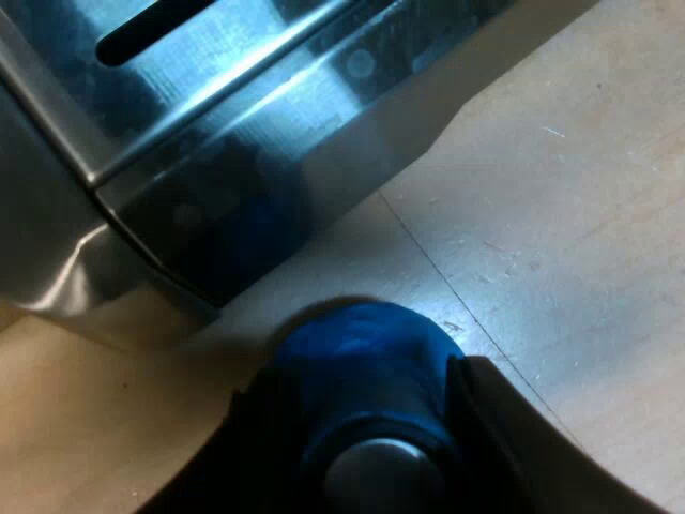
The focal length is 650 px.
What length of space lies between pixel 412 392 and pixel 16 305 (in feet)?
0.210

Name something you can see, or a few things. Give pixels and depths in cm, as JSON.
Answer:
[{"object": "espresso machine", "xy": [214, 129], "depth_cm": 9.9}, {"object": "blue tamper", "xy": [359, 343], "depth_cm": 13.5}, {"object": "pale wooden tabletop", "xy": [557, 214], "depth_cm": 16.3}]

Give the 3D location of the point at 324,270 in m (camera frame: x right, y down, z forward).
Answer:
(-0.006, -0.001, 0.156)

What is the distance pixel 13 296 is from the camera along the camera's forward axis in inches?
3.99

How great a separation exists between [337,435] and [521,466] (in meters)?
0.025

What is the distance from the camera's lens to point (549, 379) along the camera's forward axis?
161 millimetres

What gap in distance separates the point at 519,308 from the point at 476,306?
0.011m

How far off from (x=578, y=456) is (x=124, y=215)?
0.237ft

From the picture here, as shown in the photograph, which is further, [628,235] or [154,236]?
[628,235]

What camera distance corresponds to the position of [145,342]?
12.3cm

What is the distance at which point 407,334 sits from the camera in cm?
13.9

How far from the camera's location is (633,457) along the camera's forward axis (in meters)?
0.162

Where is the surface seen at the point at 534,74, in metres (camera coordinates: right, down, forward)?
(0.046, -0.050, 0.163)

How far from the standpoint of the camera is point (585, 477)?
78 millimetres

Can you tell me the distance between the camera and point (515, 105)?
16.2 cm

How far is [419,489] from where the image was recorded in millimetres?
88

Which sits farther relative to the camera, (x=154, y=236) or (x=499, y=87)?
(x=499, y=87)
